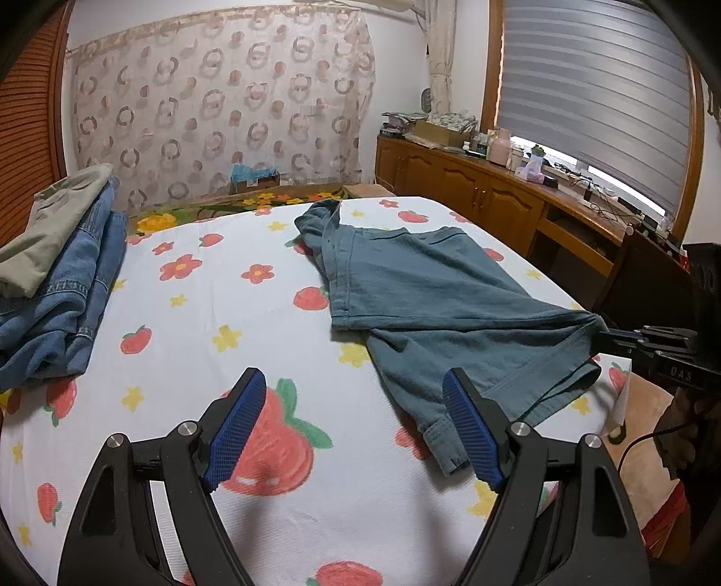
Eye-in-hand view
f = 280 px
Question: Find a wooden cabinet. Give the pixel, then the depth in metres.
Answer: [496, 208], 1.281 m

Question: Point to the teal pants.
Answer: [433, 298]

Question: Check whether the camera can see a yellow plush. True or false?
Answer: False

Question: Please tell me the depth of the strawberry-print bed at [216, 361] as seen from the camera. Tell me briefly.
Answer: It's about 0.184 m away.

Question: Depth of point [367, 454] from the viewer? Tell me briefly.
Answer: Estimated at 0.143 m.

